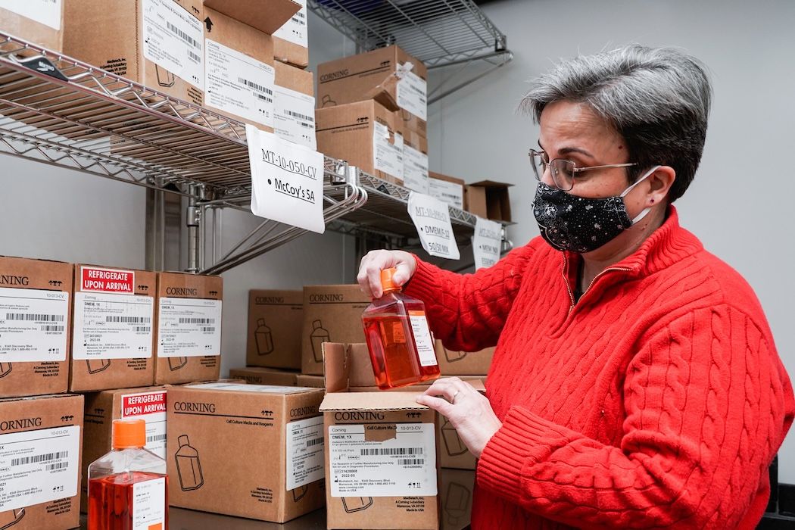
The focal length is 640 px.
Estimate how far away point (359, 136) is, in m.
1.621
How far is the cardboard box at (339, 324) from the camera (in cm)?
152.6
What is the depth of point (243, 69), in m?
1.123
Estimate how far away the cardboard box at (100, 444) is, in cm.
109.7
